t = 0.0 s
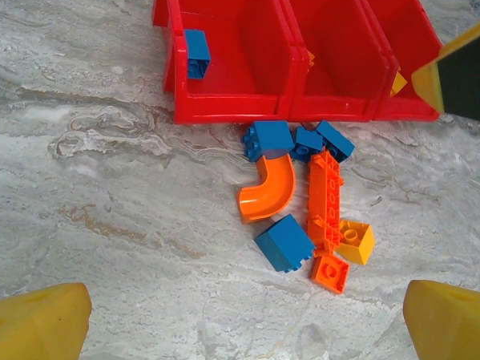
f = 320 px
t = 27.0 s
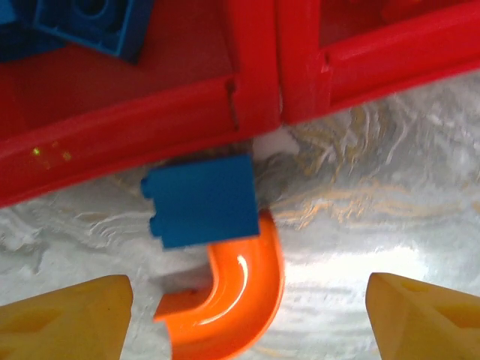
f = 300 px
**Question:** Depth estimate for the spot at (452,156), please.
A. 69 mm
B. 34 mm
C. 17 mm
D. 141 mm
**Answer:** D. 141 mm

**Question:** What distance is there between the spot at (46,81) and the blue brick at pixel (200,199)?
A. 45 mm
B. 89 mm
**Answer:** B. 89 mm

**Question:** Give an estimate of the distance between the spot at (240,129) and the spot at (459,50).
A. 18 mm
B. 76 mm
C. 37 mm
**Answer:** B. 76 mm

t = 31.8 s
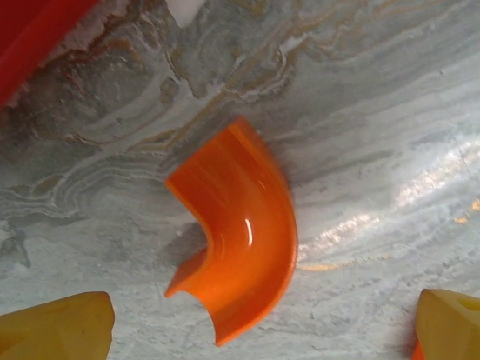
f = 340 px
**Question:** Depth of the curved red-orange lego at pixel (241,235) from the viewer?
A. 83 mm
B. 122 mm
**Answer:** B. 122 mm

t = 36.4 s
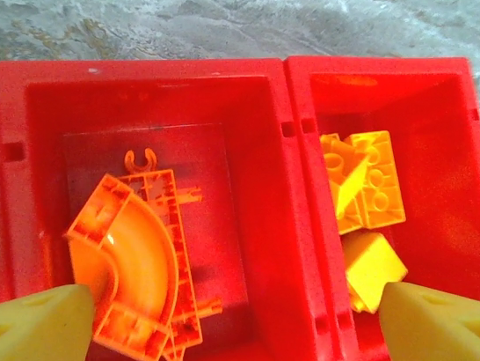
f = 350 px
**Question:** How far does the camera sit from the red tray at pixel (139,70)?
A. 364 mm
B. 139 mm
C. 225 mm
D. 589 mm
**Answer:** B. 139 mm

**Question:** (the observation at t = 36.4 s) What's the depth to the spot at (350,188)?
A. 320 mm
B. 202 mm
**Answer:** B. 202 mm

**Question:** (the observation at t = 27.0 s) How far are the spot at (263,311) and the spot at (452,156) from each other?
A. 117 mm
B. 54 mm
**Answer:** A. 117 mm

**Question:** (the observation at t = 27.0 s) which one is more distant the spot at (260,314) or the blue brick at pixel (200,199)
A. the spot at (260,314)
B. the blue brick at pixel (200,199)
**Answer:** A. the spot at (260,314)

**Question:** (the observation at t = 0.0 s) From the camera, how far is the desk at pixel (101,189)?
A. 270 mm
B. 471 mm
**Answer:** A. 270 mm

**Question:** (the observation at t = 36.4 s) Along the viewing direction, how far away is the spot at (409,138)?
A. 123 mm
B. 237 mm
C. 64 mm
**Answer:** B. 237 mm

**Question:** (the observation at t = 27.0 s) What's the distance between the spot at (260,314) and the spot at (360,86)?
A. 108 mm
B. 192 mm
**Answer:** A. 108 mm

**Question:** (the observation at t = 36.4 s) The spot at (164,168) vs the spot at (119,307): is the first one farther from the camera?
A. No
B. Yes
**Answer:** B. Yes

